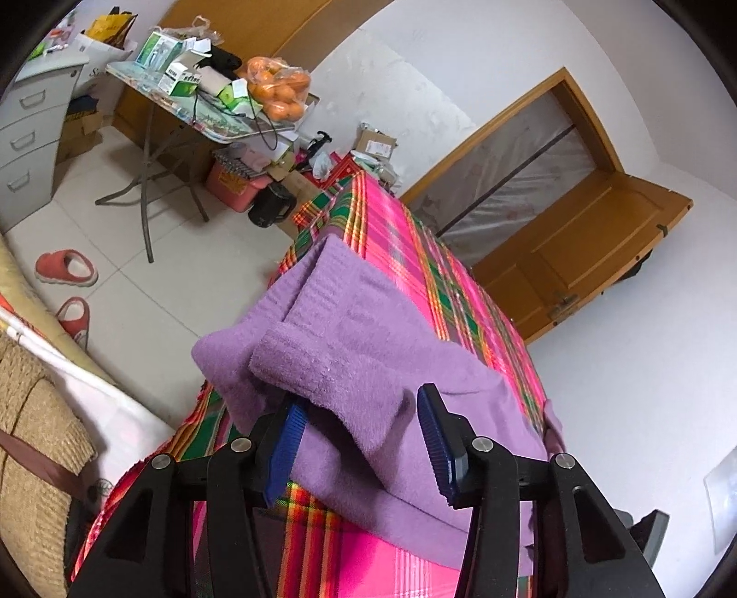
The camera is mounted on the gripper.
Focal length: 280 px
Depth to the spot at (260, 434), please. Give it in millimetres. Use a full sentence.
Looking through the camera, the spot at (260, 434) is about 81 millimetres away.

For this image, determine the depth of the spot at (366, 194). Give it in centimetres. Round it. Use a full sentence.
The distance between the lens and the spot at (366, 194) is 46 centimetres.

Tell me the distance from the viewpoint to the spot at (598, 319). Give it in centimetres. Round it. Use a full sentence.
Measured from the camera, the spot at (598, 319) is 117 centimetres away.

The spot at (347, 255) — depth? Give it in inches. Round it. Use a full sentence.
The distance between the lens and the spot at (347, 255) is 7 inches.

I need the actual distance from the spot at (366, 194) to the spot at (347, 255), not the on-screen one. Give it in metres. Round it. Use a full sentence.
The vector from the spot at (366, 194) to the spot at (347, 255) has a length of 0.33 metres.

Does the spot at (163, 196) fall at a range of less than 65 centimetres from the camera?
no

